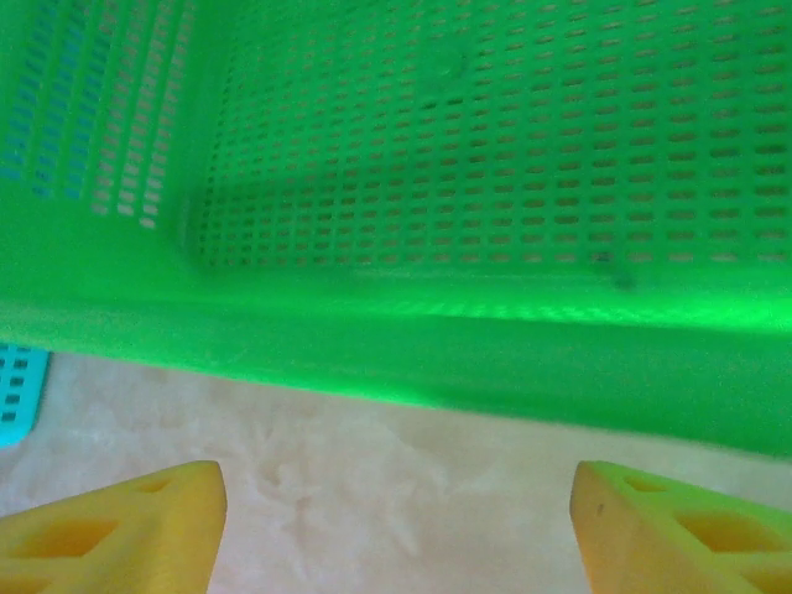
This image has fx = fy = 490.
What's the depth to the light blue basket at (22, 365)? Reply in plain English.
Around 30 centimetres.

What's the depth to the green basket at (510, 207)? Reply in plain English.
Around 18 centimetres.

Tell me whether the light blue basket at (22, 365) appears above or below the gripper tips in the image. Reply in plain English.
In the image, the light blue basket at (22, 365) is above the gripper tips.

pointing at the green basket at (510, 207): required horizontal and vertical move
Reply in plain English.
4 centimetres right and 3 centimetres up to line up with the green basket at (510, 207).

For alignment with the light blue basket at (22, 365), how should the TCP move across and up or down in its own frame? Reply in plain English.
The in-plane displacement from the gripper axis to the light blue basket at (22, 365) amounts to 23 centimetres left and 9 centimetres down.

